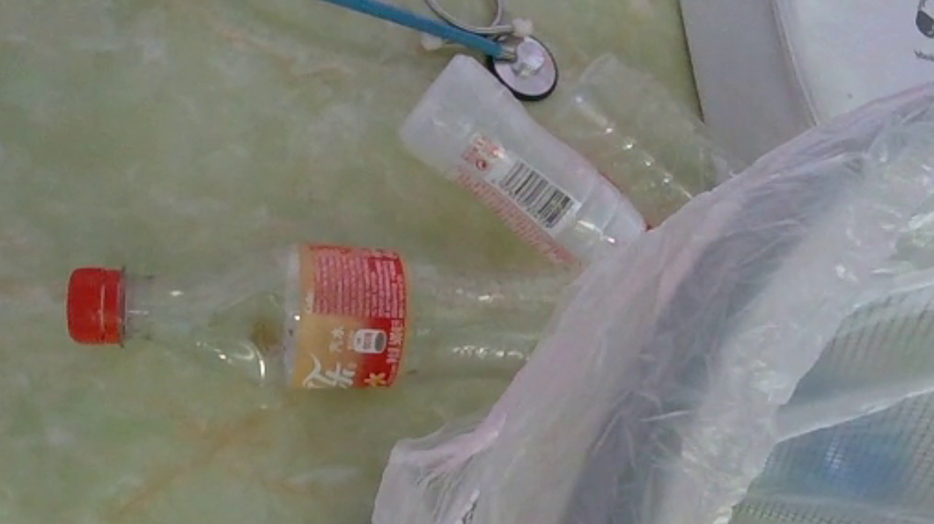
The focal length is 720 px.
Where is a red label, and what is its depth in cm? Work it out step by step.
Position in the image: (353, 317)
Endpoints: (347, 386), (355, 248)
Apparent span = sqrt((355 - 347)^2 + (386 - 248)^2) = 138 px
Real span: about 5.9 cm
Depth = focal length * real span / apparent span = 720 * 5.9 / 138 = 30.8 cm
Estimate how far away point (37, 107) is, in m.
0.323
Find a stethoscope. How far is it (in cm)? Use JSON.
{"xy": [521, 59], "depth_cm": 42.5}
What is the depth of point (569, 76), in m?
0.452
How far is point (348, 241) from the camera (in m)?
0.364
